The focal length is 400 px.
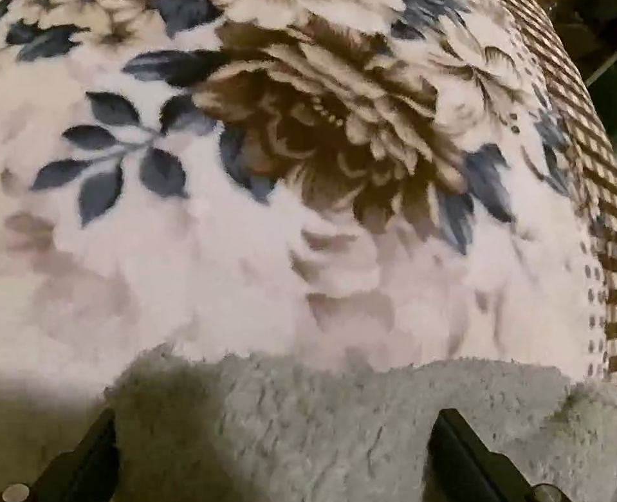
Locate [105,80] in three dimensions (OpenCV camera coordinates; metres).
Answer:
(-0.102, -0.092, 0.172)

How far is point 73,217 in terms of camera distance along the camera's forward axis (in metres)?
0.150

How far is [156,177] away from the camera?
16.7 centimetres

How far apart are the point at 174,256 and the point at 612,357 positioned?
0.329m

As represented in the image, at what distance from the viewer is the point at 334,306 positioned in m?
0.180

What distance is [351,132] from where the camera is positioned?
0.209 meters

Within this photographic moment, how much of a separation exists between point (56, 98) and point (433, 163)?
0.687 feet

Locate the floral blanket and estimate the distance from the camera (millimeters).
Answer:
[209,152], 178 millimeters

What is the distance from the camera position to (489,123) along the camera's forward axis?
10.03 inches

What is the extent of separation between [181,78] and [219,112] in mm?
30

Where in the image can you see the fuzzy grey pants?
[338,442]

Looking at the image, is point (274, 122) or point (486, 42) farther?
point (486, 42)

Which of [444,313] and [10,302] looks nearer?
[10,302]

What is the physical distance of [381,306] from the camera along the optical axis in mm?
188

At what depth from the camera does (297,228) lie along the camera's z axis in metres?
0.182

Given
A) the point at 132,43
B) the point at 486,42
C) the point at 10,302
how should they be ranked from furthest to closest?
the point at 486,42, the point at 132,43, the point at 10,302

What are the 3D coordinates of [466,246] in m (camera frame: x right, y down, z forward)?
(0.090, -0.004, 0.213)

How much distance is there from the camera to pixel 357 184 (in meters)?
0.199

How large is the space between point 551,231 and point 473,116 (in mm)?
98
